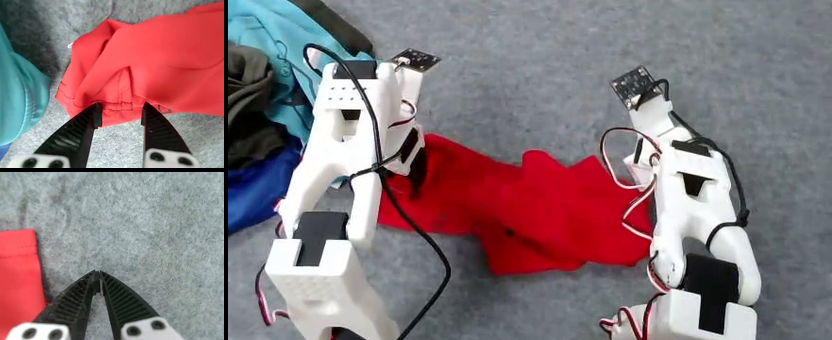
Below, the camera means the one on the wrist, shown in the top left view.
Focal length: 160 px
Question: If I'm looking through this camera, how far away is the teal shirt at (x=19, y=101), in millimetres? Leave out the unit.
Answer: 108

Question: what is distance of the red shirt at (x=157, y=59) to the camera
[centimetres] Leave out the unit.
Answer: 13.4

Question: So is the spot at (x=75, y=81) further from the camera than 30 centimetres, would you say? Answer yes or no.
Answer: No

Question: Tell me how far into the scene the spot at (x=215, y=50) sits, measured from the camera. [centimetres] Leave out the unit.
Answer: 12.7

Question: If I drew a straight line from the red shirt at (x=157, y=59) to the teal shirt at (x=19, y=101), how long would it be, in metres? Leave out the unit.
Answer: 0.109

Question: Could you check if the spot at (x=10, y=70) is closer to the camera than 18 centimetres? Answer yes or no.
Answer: Yes

